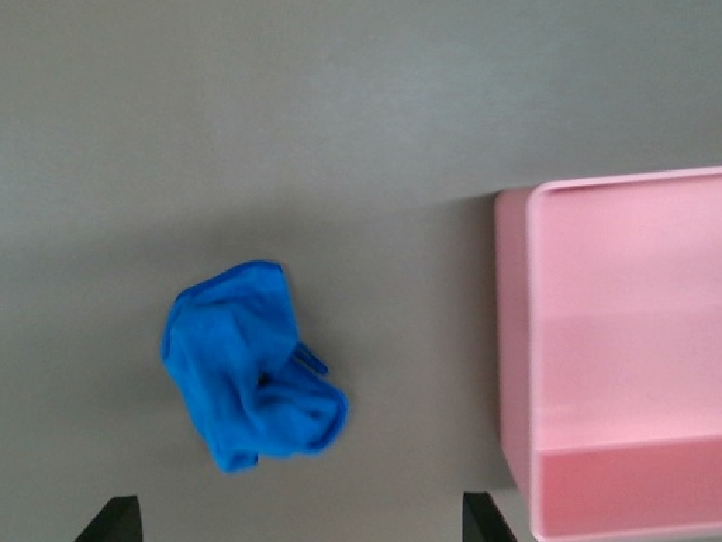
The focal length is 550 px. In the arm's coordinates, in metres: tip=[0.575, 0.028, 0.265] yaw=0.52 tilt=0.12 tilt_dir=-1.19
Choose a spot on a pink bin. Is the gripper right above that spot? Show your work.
Pink bin: pixel (642, 282)
Spot straight below the gripper: (326, 303)
Gap right in the picture ≈ 0.244 m
Gap up in the picture ≈ 0.016 m
Picture right, in the arm's axes = (cos(yaw), sin(yaw)) = (cos(0.52), sin(0.52)) = (0.868, 0.497)
Picture up, in the arm's axes = (-sin(yaw), cos(yaw)) = (-0.497, 0.868)
Move = gap right × picture right + gap up × picture up = 0.244 × (0.868, 0.497) + 0.016 × (-0.497, 0.868) = (0.204, 0.135) m
New position = tip + move = (0.575, 0.028) + (0.204, 0.135) = (0.779, 0.163) m
Length of the move = √(0.204² + 0.135²) = 0.245 m
Lined up (within 0.02 m)? 0.245 ≥ 0.02, so no
